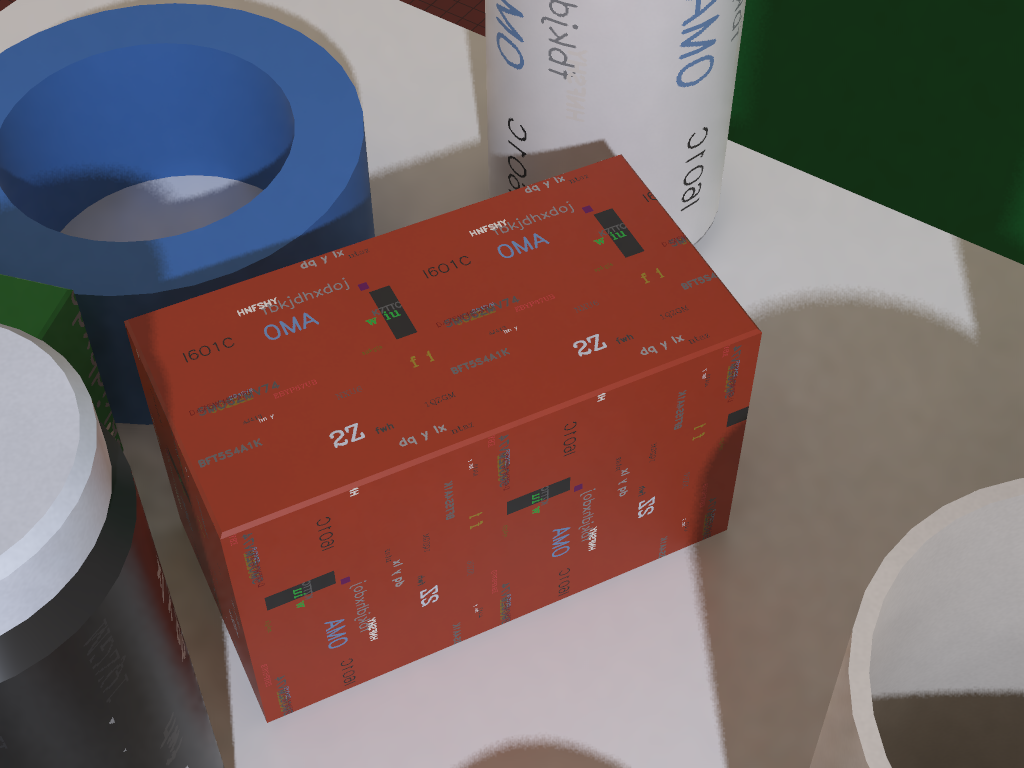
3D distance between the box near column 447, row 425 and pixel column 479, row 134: 18 cm.
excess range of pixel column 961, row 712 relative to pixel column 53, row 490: 9 cm.
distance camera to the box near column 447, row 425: 31 cm.
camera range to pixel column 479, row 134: 47 cm.
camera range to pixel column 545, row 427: 31 cm.
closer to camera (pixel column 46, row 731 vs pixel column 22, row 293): Pixel column 46, row 731.
